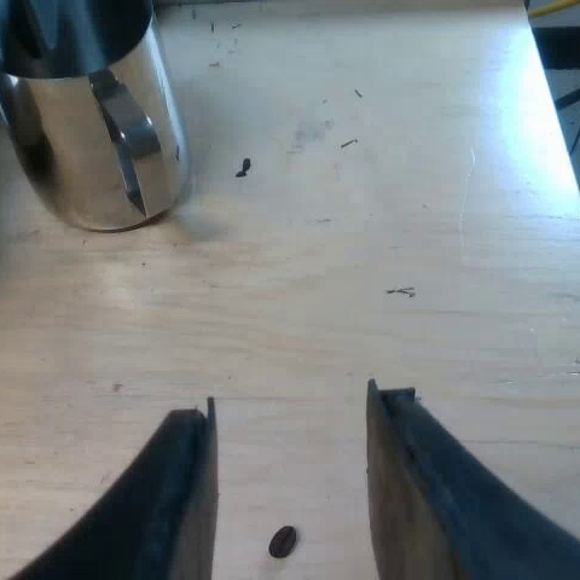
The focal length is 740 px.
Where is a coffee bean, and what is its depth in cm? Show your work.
Pixel: (283, 540)
Opposite edges: (275, 557), (293, 527)
Span in pixels = √((293 − 275)² + (557 − 527)²) = 35 px
True span ≈ 1.2 cm
Depth = focal length × true span ÷ span in pixels = 740 × 1.2 ÷ 35 = 25.4 cm
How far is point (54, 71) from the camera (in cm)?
33.6
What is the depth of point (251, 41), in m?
0.42
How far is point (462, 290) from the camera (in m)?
0.33
